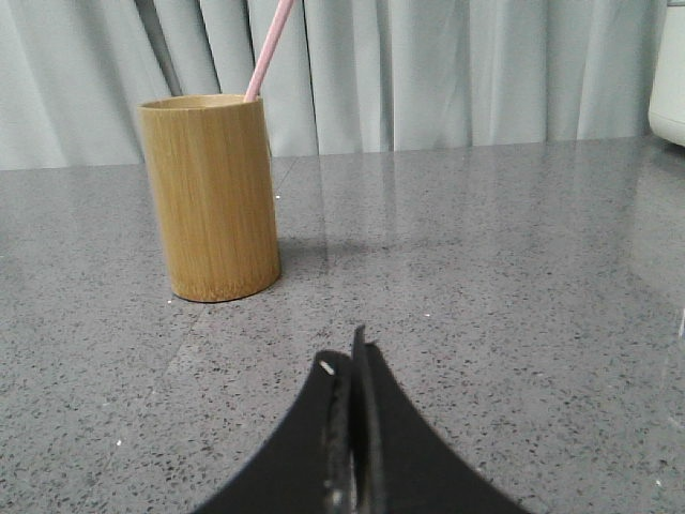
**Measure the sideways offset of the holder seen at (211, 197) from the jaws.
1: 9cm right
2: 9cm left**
2

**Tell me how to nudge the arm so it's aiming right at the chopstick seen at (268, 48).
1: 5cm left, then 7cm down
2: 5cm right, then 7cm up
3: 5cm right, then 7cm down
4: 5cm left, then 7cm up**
4

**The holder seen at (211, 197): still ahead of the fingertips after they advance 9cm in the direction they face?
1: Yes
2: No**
1

